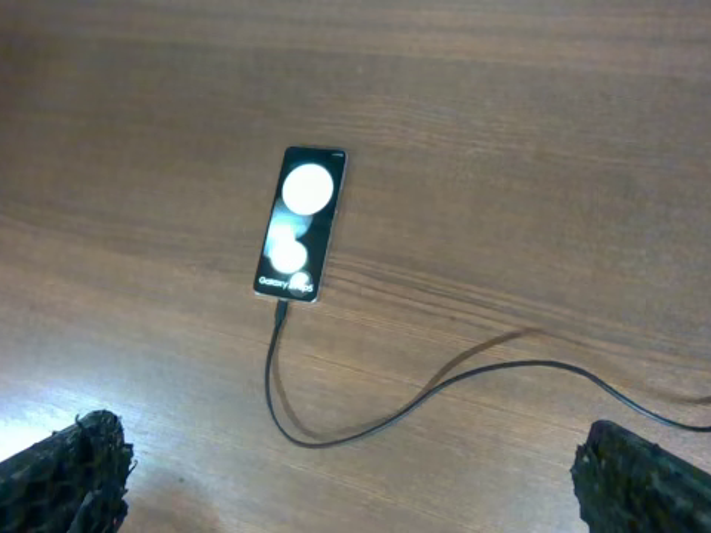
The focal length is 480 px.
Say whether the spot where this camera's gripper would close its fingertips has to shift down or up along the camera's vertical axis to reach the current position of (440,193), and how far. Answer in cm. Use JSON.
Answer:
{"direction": "up", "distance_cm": 10.8}

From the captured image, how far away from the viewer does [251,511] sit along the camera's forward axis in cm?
45.2

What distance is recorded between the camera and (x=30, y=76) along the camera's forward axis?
66.2cm

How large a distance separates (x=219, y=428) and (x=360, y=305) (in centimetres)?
18.6

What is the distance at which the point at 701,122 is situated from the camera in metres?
0.444

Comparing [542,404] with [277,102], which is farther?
[277,102]

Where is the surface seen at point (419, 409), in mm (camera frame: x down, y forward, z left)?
(131, 440, -59)

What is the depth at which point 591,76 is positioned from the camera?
1.572 ft

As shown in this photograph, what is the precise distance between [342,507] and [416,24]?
51.0cm

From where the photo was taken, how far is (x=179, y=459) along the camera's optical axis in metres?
0.480

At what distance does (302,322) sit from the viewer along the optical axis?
0.485 m

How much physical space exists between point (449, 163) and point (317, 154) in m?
0.141

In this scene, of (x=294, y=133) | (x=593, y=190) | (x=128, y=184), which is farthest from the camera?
(x=128, y=184)

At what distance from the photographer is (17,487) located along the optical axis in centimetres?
6.7

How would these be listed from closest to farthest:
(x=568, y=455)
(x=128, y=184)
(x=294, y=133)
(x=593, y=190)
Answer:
(x=568, y=455) → (x=593, y=190) → (x=294, y=133) → (x=128, y=184)

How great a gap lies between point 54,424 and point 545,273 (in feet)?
1.763

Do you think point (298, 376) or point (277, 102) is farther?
point (277, 102)

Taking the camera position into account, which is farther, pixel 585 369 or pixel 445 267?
pixel 445 267

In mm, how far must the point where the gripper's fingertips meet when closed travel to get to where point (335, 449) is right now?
380

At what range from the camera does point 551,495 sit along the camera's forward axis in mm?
401

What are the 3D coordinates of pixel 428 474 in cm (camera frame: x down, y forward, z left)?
(18.5, 42.6, -6.5)

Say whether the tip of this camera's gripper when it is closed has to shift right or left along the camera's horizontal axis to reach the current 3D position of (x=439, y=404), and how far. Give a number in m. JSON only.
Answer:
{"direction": "right", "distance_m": 0.076}

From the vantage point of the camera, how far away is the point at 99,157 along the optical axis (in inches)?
23.53

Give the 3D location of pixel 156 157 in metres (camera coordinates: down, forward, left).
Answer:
(-0.131, 0.578, 0.240)

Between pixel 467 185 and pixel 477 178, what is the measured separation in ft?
0.042

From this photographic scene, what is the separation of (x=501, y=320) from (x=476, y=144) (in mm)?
181

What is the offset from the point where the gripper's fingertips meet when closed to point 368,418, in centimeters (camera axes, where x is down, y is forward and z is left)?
(10.7, 35.4, -1.2)
